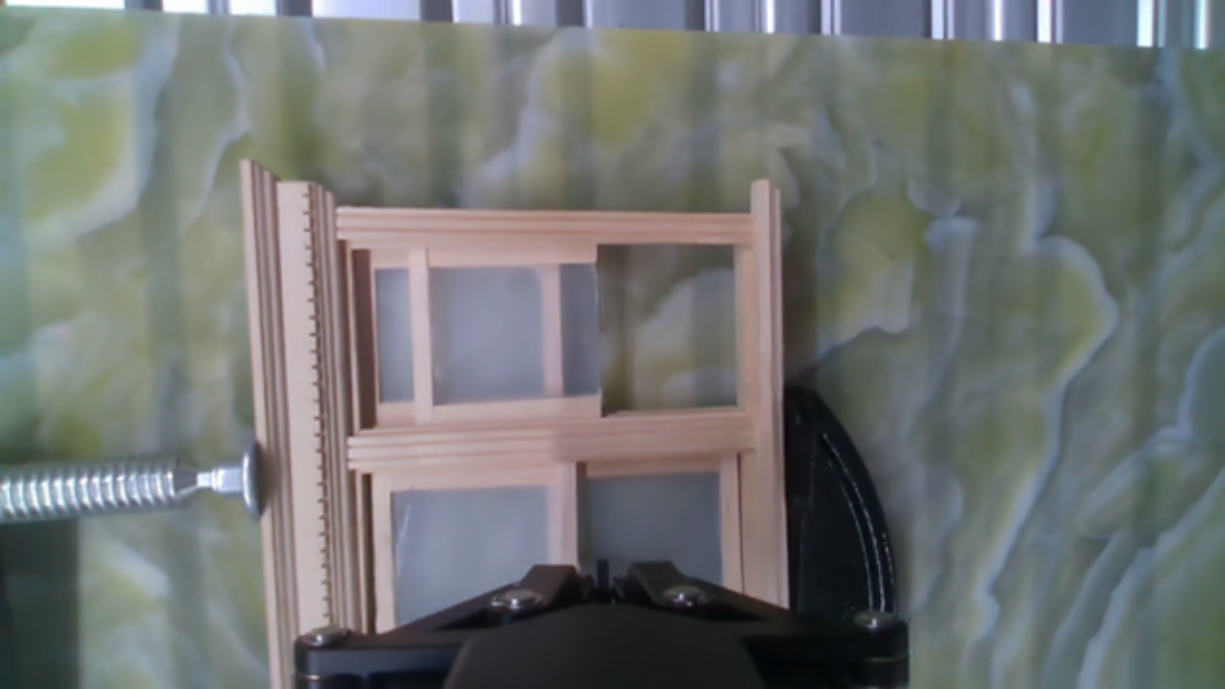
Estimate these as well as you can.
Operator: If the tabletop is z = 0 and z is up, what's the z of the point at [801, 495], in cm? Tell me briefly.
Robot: Its height is 3.1 cm.
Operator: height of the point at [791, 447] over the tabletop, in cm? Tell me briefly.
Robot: Its height is 2.8 cm.
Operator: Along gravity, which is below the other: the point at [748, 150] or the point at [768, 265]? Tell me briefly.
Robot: The point at [748, 150] is lower.
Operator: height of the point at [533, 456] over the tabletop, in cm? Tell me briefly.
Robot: Its height is 1.7 cm.
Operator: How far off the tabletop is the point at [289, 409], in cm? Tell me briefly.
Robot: It's 2.2 cm up.
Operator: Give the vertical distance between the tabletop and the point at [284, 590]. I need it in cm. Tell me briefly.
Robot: Its height is 2.2 cm.
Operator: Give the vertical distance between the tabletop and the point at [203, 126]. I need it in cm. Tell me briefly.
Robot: Its height is 0.0 cm.
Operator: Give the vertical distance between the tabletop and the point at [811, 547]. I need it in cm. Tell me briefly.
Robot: Its height is 2.4 cm.
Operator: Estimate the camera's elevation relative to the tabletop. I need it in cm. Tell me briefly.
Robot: It's 26.6 cm up.
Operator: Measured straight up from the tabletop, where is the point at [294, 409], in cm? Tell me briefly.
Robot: It's 2.3 cm up.
